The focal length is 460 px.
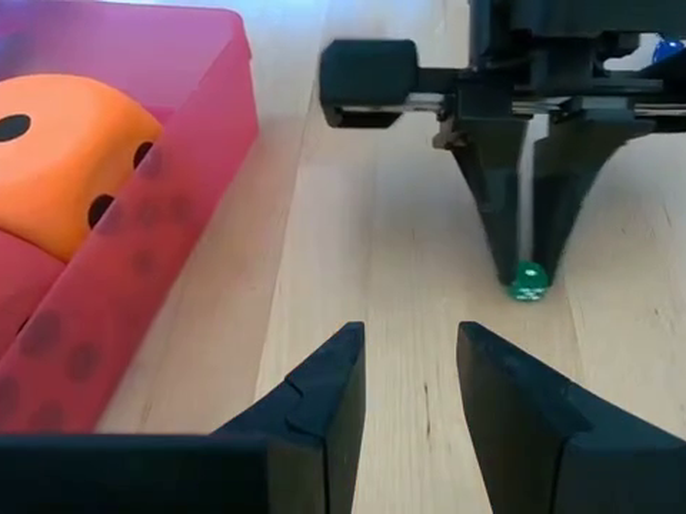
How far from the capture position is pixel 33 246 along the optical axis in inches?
6.74

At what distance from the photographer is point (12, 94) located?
0.199 meters

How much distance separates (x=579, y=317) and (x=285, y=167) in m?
0.188

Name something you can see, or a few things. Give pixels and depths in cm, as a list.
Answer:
- green die (526, 283): 21.0 cm

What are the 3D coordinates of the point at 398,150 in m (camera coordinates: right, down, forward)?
(0.036, -0.068, 0.296)

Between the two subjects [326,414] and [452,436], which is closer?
[326,414]

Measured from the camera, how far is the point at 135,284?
0.205 m

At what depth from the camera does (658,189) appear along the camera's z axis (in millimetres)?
255

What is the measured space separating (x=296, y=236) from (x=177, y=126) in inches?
3.33

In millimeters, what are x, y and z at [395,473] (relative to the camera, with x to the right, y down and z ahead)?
(21, 87, 184)

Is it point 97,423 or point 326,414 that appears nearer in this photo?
point 326,414

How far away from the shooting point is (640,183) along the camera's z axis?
259 millimetres

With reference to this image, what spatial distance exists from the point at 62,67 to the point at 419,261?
0.836ft

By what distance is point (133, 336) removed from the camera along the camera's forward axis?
0.215m

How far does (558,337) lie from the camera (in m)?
0.210

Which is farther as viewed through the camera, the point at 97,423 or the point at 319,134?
the point at 319,134

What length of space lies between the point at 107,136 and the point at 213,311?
0.094 meters

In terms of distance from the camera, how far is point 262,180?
286 millimetres
